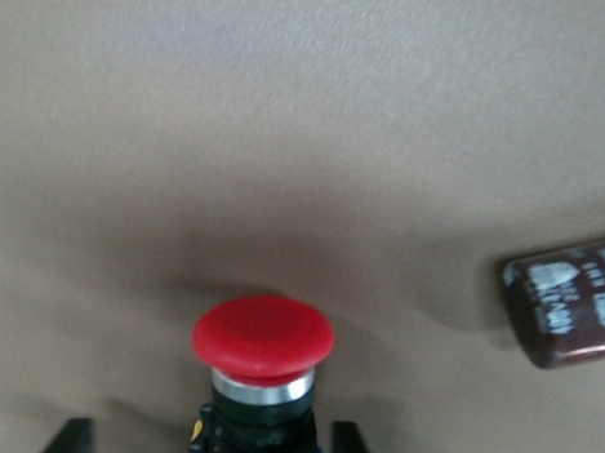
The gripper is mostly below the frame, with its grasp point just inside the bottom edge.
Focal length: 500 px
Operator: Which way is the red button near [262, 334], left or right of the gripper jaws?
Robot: Right.
